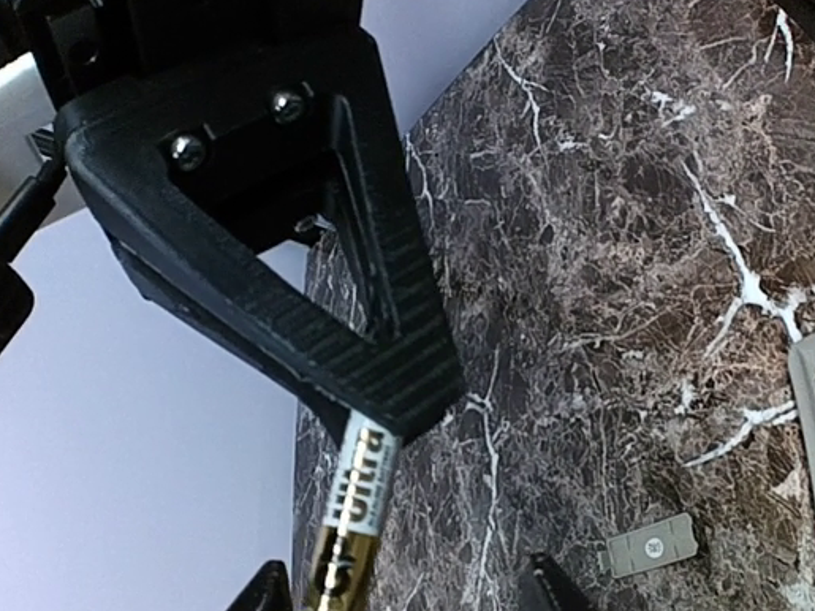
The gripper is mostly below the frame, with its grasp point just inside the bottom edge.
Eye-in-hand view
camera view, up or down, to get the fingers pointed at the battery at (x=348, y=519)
up
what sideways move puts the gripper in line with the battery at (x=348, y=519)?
10 mm left
